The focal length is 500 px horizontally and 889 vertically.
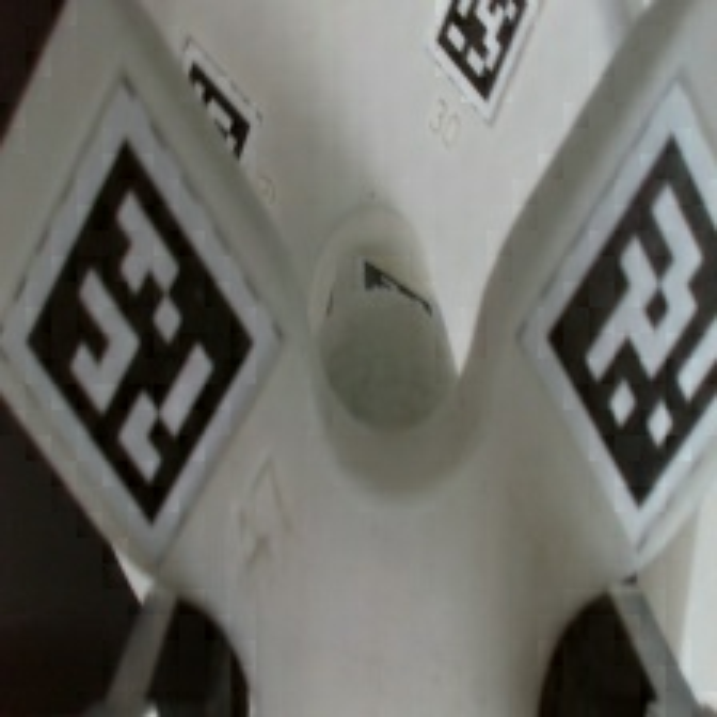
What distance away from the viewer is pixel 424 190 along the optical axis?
0.167 meters

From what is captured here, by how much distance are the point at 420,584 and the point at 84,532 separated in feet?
0.570

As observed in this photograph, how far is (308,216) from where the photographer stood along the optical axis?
0.168m

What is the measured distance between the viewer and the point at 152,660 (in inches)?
2.62

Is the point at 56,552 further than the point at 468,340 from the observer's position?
Yes

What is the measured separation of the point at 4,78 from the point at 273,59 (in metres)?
0.087

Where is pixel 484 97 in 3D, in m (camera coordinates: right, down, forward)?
(0.039, -0.046, 0.161)

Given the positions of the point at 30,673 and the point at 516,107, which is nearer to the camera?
the point at 516,107

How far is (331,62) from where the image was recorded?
0.519 feet

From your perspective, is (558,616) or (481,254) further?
(481,254)

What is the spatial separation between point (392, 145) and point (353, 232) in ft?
0.066

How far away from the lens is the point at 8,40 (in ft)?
0.522

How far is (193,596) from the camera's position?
7.0 centimetres

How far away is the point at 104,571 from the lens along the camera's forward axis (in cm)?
20.0

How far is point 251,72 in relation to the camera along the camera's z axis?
158 mm

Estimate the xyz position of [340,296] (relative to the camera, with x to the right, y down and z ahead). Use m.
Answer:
(-0.006, -0.008, 0.125)

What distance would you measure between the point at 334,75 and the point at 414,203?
35 mm

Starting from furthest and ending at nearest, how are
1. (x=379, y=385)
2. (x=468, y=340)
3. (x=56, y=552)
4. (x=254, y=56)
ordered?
1. (x=56, y=552)
2. (x=468, y=340)
3. (x=254, y=56)
4. (x=379, y=385)

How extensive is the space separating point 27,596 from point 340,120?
0.165 meters

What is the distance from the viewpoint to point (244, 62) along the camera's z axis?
158 millimetres

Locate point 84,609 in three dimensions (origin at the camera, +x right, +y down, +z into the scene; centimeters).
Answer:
(-11.2, 5.8, 20.4)

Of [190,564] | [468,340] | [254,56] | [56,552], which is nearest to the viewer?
[190,564]

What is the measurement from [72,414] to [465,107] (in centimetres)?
13.0
